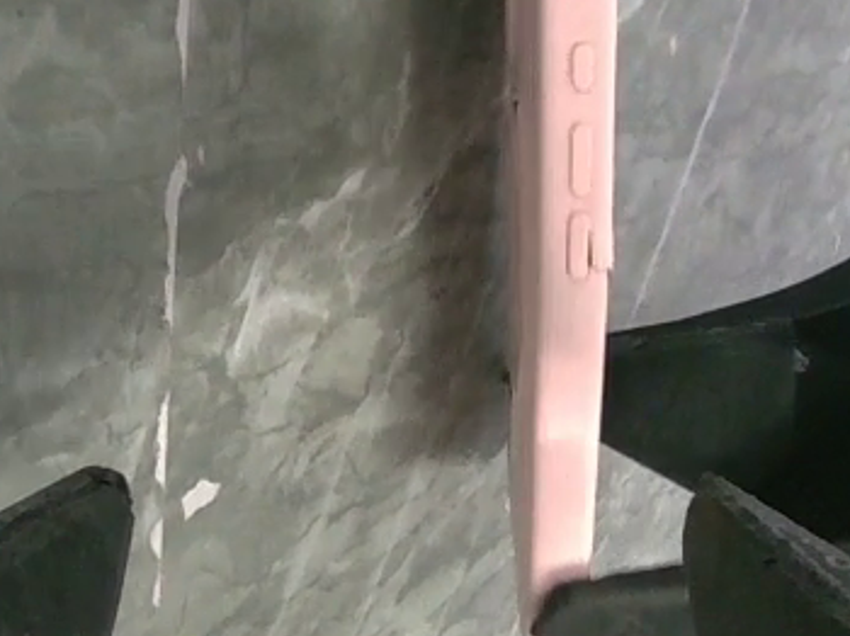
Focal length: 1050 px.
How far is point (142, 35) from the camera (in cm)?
15.7
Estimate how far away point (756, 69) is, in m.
0.329
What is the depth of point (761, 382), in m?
0.258
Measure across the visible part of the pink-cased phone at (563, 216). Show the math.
Physical size ≈ 1.7 cm
Edges: (508, 216), (610, 216)
Size in pixels = 610 - 508 = 102 px
